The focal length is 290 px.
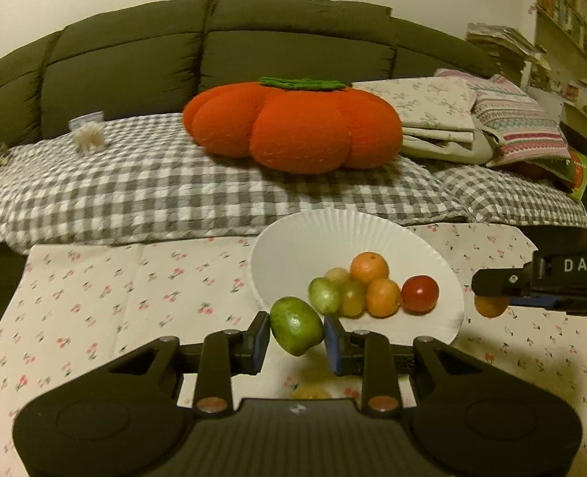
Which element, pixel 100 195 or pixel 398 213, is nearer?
pixel 100 195

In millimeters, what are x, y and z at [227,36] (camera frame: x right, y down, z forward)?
(-192, -587, 684)

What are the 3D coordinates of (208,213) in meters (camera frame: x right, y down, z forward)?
(-0.102, -0.031, 0.340)

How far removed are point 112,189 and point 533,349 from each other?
1.780 feet

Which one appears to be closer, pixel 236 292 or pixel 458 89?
pixel 236 292

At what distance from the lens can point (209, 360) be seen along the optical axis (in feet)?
0.27

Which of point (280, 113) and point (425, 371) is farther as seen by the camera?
point (280, 113)

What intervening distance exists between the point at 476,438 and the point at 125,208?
381 mm

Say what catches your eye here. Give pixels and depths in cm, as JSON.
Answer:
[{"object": "white fluted plate", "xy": [301, 242], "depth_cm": 30.5}, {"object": "yellowish fruit", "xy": [310, 392], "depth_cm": 18.0}, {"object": "grey checked blanket", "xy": [144, 191], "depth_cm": 33.2}, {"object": "green fruit", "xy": [297, 324], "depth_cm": 14.0}, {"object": "cherry-print cloth", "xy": [125, 293], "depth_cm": 26.5}, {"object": "orange pumpkin cushion", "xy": [297, 124], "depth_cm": 33.0}]

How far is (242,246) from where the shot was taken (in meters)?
0.34

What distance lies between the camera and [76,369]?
18.3 cm

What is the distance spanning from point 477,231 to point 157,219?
1.471 feet

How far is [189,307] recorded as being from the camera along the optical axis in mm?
259

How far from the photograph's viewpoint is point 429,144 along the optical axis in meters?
0.53

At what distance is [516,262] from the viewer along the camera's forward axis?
1.126 feet

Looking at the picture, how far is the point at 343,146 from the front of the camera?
351 mm

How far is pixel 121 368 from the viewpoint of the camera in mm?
70

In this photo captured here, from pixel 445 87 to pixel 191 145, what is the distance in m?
0.58
